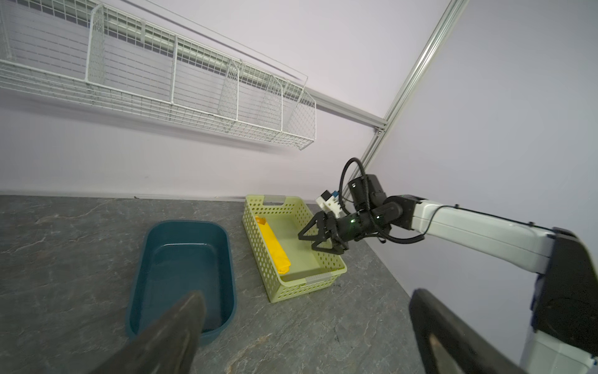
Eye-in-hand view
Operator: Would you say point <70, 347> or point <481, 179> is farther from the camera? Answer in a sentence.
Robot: Point <481, 179> is more distant.
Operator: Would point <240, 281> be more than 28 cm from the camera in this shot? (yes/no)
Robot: Yes.
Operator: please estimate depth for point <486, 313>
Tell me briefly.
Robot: Estimated at 59.3 cm.
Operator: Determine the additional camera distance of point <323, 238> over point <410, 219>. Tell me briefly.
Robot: About 6.3 cm.
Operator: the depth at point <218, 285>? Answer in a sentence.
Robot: That's 46.9 cm.
